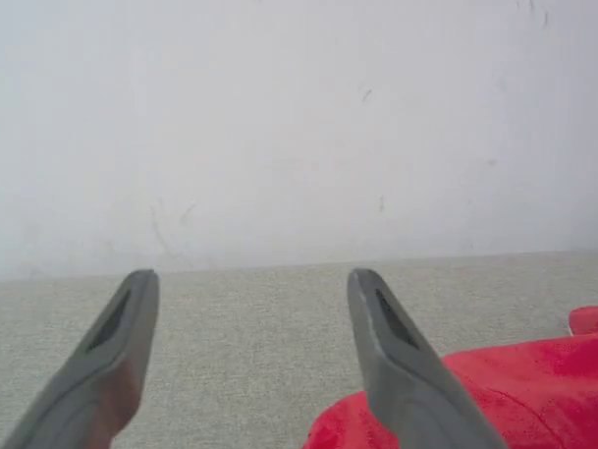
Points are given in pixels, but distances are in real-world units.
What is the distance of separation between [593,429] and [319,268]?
0.246m

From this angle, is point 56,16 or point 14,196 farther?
point 14,196

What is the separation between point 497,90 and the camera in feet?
1.744

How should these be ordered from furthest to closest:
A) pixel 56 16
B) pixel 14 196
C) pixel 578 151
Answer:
1. pixel 578 151
2. pixel 14 196
3. pixel 56 16

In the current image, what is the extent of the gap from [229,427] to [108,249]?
367mm

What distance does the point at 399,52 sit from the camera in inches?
19.62

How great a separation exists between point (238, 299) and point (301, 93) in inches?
9.37

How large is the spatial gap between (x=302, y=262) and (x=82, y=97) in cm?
31.2

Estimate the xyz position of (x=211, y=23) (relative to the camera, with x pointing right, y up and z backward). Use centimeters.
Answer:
(-8.6, 19.5, -46.0)

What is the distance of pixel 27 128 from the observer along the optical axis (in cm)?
48.2

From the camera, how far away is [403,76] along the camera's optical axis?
511mm

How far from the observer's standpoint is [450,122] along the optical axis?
0.542 meters

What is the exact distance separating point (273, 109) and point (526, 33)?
0.897 ft

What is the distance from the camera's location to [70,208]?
531 mm

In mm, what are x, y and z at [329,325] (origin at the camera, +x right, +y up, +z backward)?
(20, -71, -343)

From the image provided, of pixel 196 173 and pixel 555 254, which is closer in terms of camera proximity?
pixel 555 254

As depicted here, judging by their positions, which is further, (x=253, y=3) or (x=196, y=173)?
(x=196, y=173)

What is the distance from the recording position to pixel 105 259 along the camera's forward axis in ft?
1.862

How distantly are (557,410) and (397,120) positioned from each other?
374 mm

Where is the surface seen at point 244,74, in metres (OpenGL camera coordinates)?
(-0.056, 0.153, -0.488)

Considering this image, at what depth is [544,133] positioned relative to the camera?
0.564 m

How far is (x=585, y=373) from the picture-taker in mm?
240

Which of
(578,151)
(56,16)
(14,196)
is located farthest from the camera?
(578,151)
